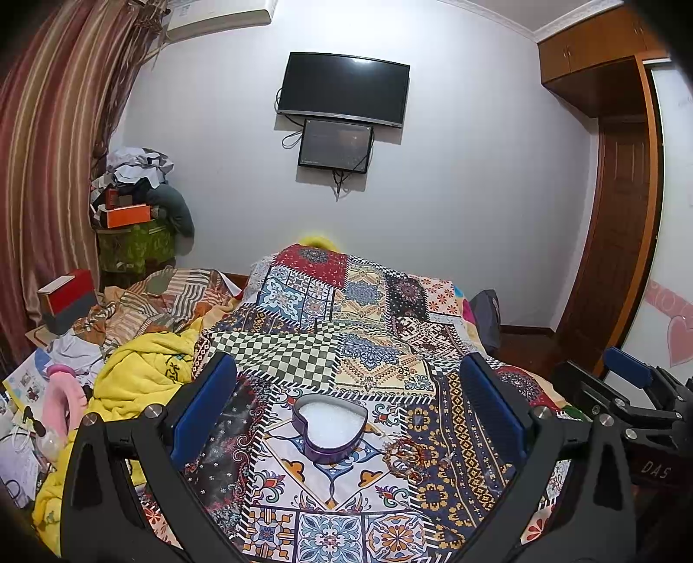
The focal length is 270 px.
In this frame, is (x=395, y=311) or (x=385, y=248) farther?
(x=385, y=248)

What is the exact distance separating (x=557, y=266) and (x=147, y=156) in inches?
118.70

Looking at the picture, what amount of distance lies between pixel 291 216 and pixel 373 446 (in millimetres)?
1436

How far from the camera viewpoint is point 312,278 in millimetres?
825

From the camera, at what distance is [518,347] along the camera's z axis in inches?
67.73

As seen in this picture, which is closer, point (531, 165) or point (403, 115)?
point (403, 115)

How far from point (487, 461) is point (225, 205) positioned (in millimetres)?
1732

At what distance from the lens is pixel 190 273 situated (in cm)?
102.5

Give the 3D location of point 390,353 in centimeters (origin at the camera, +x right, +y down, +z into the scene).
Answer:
(7.9, 13.9, 48.1)

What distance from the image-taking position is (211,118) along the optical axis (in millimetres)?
1303

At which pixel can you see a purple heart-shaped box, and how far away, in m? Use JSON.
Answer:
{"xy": [330, 427], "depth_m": 0.304}

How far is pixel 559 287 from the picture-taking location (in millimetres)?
1730

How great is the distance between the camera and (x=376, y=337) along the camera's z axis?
59.1 centimetres

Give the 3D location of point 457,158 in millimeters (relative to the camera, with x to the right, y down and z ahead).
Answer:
(679, -746, 1424)

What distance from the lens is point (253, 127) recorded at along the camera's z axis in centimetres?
135.0

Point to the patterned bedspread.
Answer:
[381,338]

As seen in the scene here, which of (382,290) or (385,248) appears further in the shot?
(385,248)

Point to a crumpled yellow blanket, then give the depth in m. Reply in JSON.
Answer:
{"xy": [139, 368], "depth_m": 0.368}

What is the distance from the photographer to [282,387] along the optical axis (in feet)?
1.231

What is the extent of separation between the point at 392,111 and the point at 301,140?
0.545 metres

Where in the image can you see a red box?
(67, 295)
